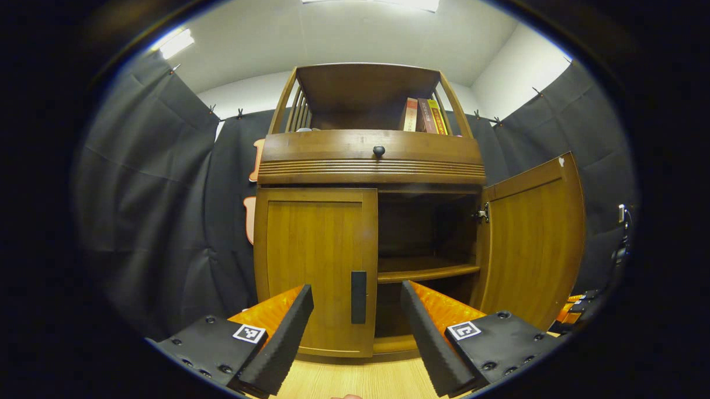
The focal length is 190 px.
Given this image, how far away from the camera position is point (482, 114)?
1123mm

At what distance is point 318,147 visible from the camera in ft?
1.37

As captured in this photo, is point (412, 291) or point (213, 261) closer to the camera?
point (412, 291)

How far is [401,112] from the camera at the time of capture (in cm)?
81.2

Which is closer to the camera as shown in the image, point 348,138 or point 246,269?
point 348,138

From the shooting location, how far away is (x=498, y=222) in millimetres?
315

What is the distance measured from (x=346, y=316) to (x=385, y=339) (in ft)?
0.67

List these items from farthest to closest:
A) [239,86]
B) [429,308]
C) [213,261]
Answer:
[239,86] → [213,261] → [429,308]

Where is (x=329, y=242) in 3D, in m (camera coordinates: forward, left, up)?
(0.377, 0.052, -0.102)

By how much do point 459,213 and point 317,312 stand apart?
0.49m

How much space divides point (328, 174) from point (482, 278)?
1.514 ft

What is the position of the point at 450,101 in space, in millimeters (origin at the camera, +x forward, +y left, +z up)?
(525, -344, 400)

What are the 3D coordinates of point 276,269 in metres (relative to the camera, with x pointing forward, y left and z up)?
(0.360, 0.172, -0.174)

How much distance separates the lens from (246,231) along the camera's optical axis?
0.84m

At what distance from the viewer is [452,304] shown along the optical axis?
9.5cm

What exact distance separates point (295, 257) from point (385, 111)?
33.46 inches

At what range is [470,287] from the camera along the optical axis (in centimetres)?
38.0

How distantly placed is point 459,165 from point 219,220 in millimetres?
1123

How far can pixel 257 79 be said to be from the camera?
1.58 m

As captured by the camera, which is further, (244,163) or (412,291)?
(244,163)

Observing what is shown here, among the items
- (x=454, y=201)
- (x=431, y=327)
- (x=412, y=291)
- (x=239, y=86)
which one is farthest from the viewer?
(x=239, y=86)

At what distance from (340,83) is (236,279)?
125.7cm

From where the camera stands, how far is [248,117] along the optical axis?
1011 millimetres
